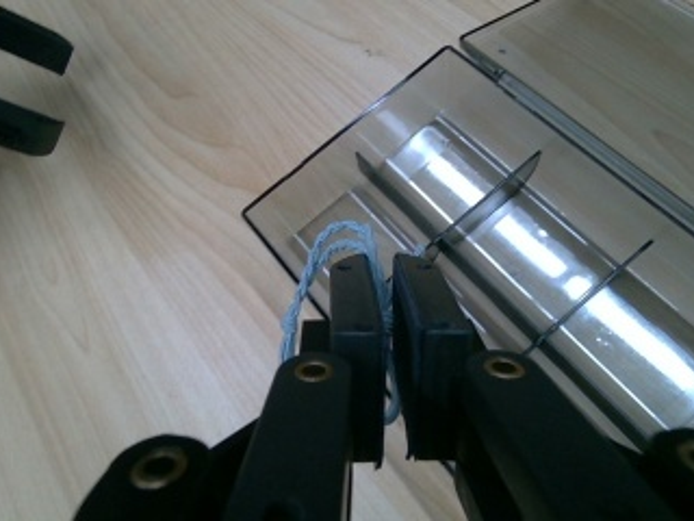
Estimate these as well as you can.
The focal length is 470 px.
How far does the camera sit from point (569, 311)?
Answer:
About 21.1 centimeters.
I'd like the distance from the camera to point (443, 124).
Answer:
The camera is 25.2 centimeters from point (443, 124).
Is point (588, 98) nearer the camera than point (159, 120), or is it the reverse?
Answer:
Point (588, 98), it seems.
